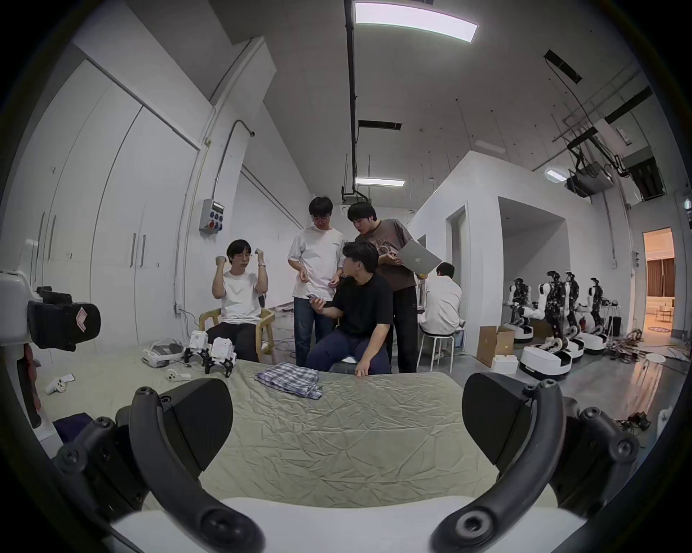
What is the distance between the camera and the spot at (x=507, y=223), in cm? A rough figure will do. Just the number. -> 331
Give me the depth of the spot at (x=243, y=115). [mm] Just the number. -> 2250
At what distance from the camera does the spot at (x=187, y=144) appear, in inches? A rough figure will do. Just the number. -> 56
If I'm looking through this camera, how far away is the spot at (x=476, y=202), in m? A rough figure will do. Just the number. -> 2.48
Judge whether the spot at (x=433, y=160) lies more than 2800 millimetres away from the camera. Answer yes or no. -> yes
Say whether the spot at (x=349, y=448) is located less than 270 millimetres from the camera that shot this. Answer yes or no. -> no
